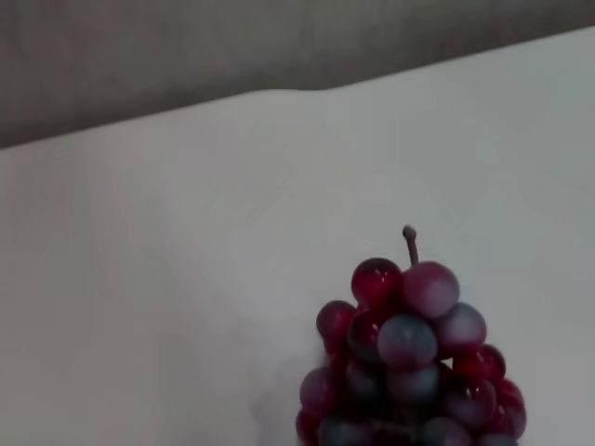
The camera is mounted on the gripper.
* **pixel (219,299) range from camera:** 11 inches
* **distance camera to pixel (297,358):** 10 inches
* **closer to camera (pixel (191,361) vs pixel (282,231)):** pixel (191,361)
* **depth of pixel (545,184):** 13 inches
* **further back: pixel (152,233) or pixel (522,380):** pixel (152,233)
